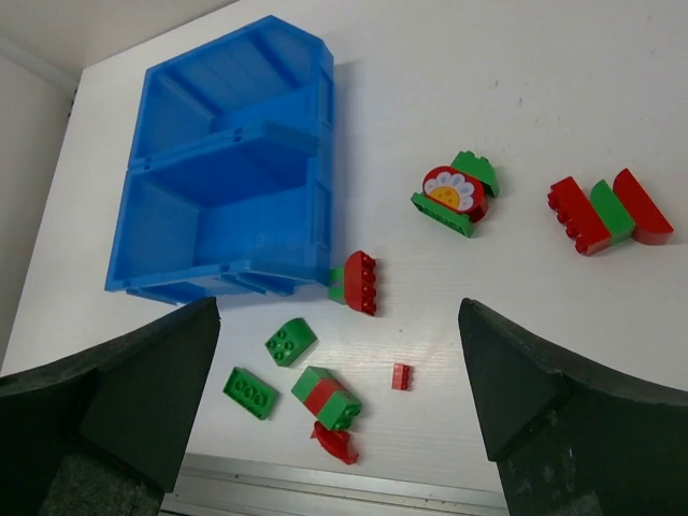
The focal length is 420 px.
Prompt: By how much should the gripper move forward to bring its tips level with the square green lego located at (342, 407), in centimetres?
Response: Approx. 6.3 cm.

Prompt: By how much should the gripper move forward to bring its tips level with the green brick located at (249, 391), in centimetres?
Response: Approx. 10.3 cm.

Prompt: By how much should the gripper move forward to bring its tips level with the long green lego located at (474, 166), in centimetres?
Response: Approx. 24.6 cm.

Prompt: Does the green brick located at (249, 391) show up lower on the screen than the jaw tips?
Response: Yes.

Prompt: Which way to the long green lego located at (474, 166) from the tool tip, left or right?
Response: Should be right.

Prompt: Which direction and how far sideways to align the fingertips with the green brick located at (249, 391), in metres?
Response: Around 0.110 m to the left.

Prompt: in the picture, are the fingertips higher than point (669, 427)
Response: Yes.

